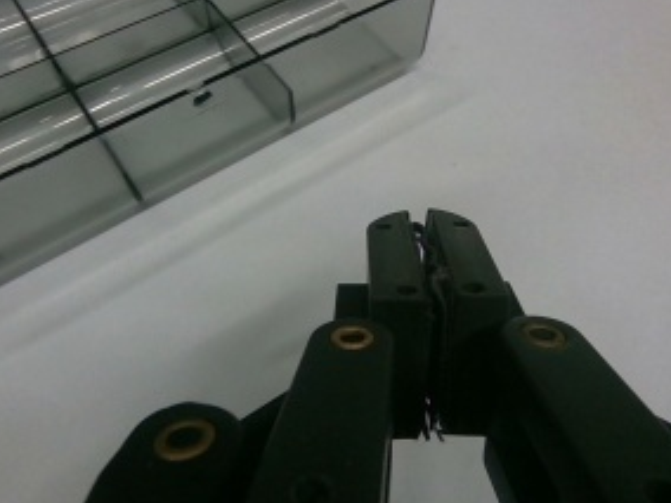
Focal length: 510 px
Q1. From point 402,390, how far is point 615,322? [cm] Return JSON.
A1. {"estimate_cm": 11.6}

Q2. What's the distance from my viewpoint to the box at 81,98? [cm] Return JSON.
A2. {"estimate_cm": 19.7}

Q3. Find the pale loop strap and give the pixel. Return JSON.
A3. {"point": null}

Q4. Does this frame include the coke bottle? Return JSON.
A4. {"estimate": false}

